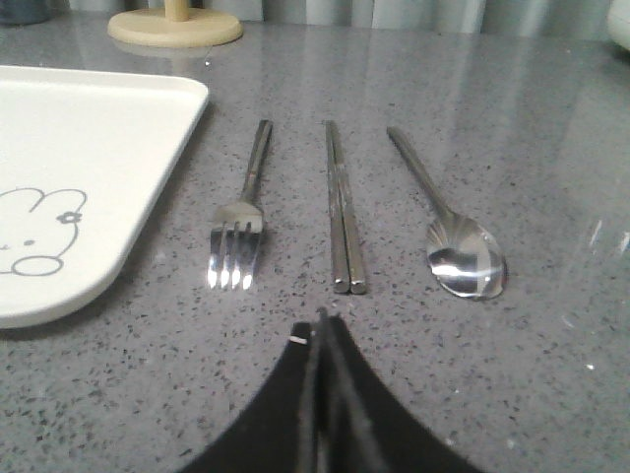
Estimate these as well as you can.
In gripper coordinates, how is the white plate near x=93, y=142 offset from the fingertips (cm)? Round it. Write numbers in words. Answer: Fifteen centimetres left, one centimetre up, twenty-one centimetres forward
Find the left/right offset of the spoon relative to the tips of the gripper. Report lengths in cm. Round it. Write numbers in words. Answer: Seven centimetres right
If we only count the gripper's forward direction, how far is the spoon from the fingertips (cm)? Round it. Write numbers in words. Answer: Eleven centimetres
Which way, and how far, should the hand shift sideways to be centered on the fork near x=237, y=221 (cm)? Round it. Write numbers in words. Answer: Four centimetres left
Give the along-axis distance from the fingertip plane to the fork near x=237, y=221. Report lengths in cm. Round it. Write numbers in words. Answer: Twelve centimetres
